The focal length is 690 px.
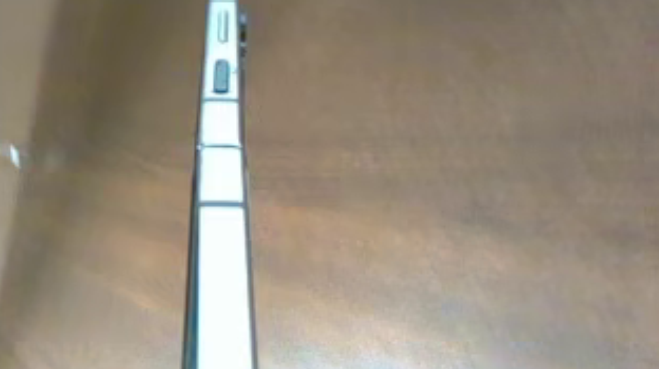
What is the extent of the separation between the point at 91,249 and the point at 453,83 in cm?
42.1

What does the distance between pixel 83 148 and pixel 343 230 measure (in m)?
0.421

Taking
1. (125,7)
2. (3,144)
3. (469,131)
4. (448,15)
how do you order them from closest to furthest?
(469,131) < (448,15) < (125,7) < (3,144)

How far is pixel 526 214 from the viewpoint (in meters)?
0.328

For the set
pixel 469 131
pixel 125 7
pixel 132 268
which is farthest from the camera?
pixel 125 7

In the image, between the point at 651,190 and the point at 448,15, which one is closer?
the point at 651,190

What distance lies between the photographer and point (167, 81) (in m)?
0.617

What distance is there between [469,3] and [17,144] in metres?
0.616

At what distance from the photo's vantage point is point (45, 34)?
0.807m

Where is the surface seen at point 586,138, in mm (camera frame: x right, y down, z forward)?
(110, -20, 317)

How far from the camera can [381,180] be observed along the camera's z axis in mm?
397

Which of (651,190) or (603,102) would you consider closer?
(651,190)

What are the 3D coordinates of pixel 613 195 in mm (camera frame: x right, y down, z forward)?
(116, 4, 302)

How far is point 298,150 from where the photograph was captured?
1.500 feet

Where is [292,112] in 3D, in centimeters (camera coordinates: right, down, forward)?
(-2.7, -4.9, 47.1)

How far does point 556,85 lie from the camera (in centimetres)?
33.3

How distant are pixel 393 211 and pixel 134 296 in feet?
0.935

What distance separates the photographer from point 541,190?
32.5cm

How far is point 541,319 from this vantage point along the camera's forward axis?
311mm

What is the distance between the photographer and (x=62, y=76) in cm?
82.4

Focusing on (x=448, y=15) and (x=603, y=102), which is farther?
(x=448, y=15)

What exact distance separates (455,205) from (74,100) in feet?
1.854

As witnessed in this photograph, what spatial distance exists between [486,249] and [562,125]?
0.066m
